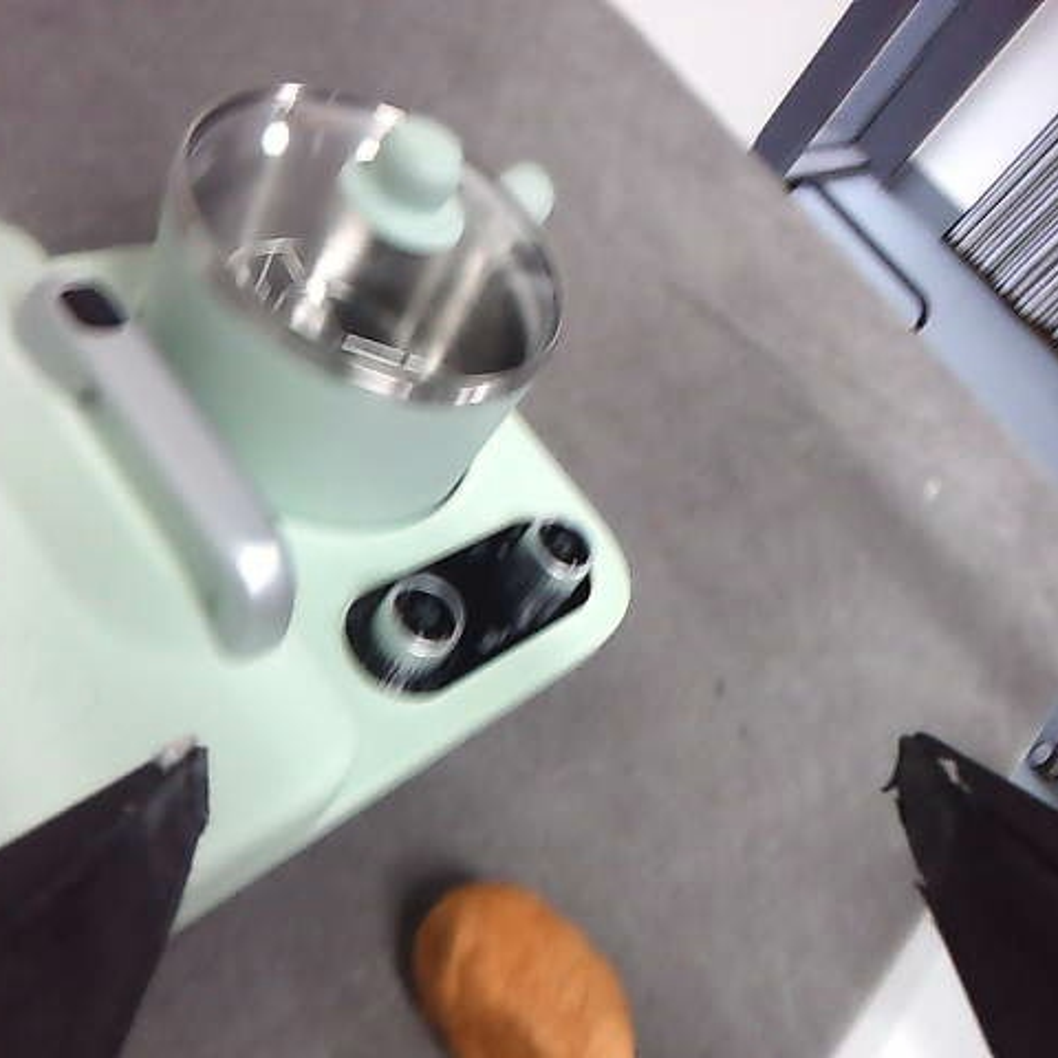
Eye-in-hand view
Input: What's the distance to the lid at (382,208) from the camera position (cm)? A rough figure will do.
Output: The depth is 37 centimetres.
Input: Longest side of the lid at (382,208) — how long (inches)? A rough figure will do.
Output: Somewhere around 6 inches.
